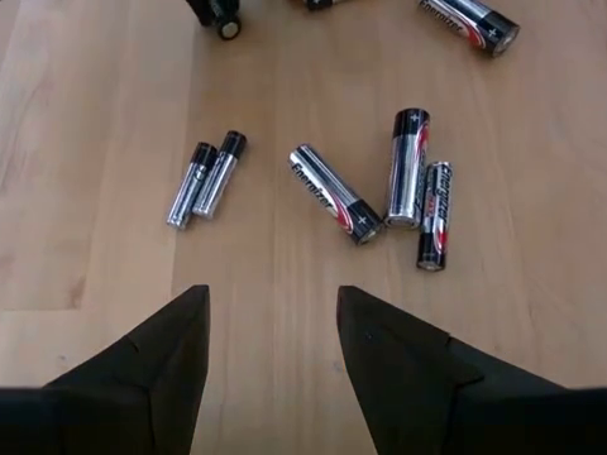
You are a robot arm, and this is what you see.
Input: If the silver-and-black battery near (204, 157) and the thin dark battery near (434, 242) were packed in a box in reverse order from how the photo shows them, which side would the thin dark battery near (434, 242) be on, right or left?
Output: left
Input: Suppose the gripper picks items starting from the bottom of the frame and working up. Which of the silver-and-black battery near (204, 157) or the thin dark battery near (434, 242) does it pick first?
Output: the thin dark battery
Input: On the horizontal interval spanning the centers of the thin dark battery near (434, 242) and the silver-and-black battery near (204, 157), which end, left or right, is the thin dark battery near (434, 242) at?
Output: right
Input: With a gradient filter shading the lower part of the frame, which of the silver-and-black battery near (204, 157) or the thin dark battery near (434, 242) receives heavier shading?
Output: the thin dark battery
